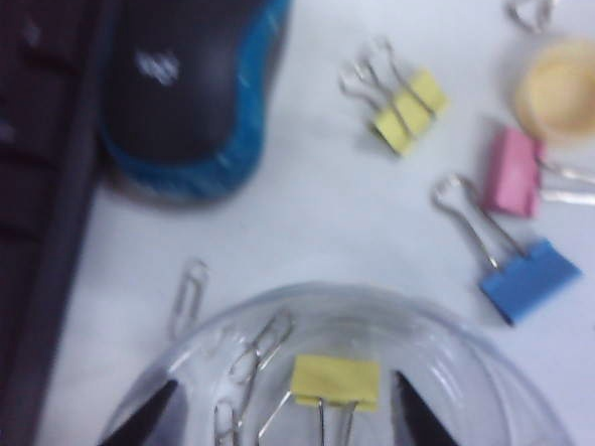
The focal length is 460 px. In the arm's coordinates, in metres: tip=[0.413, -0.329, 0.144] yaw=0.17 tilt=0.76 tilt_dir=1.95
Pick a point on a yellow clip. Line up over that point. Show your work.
Yellow clip: at (338, 381)
Where the gripper would land: (330, 364)
Offset right in the image ≈ 0.003 m
Offset up in the image ≈ -0.005 m
Image right, in the arm's axes = (cos(yaw), sin(yaw)) = (cos(0.17), sin(0.17)) = (0.986, 0.169)
Image up, in the arm's axes = (-sin(yaw), cos(yaw)) = (-0.169, 0.986)
Move = offset right × image right + offset up × image up = 0.003 × (0.986, 0.169) + (-0.005) × (-0.169, 0.986) = (0.004, -0.004) m
Goal = tip + move = (0.413, -0.329) + (0.004, -0.004) = (0.417, -0.333) m
Distance to move = √(0.004² + (-0.004)²) = 0.006 m
Lined up already (within 0.02 m)? 0.006 < 0.02, so yes
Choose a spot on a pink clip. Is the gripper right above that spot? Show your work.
Pink clip: at (513, 173)
Where the gripper would land: (330, 364)
Offset right in the image ≈ 0.058 m
Offset up in the image ≈ 0.060 m
Image right, in the arm's axes = (cos(yaw), sin(yaw)) = (cos(0.17), sin(0.17)) = (0.986, 0.169)
Image up, in the arm's axes = (-sin(yaw), cos(yaw)) = (-0.169, 0.986)
Move = offset right × image right + offset up × image up = 0.058 × (0.986, 0.169) + 0.060 × (-0.169, 0.986) = (0.047, 0.069) m
Goal = tip + move = (0.413, -0.329) + (0.047, 0.069) = (0.460, -0.260) m
Distance to move = √(0.047² + 0.069²) = 0.083 m
Lined up (within 0.02 m)? 0.083 ≥ 0.02, so no
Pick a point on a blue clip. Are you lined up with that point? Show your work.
Blue clip: at (519, 285)
Where the gripper would land: (330, 364)
Offset right in the image ≈ 0.058 m
Offset up in the image ≈ 0.026 m
Image right, in the arm's axes = (cos(yaw), sin(yaw)) = (cos(0.17), sin(0.17)) = (0.986, 0.169)
Image up, in the arm's axes = (-sin(yaw), cos(yaw)) = (-0.169, 0.986)
Move = offset right × image right + offset up × image up = 0.058 × (0.986, 0.169) + 0.026 × (-0.169, 0.986) = (0.053, 0.035) m
Goal = tip + move = (0.413, -0.329) + (0.053, 0.035) = (0.466, -0.294) m
Distance to move = √(0.053² + 0.035²) = 0.064 m
Lined up (within 0.02 m)? 0.064 ≥ 0.02, so no
